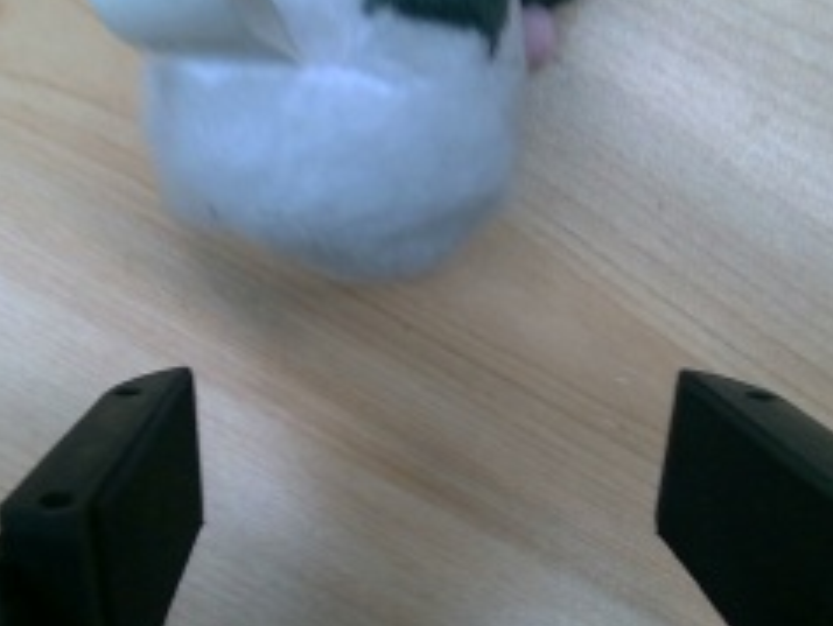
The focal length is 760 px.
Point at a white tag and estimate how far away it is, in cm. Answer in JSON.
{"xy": [176, 15], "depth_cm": 8.0}
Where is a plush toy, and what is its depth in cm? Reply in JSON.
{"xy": [330, 82], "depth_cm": 8.8}
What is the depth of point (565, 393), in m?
0.143
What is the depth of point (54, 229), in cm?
14.3
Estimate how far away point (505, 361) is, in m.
0.143
